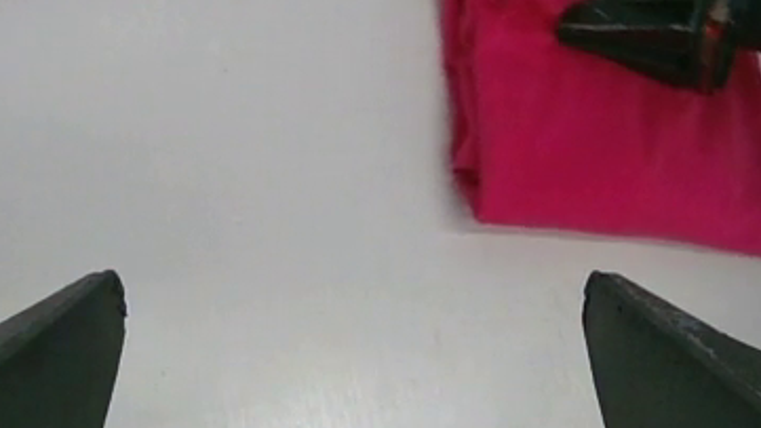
[INFO] the pink cloth near (570,140) separation from fingertips (cm): 34.8
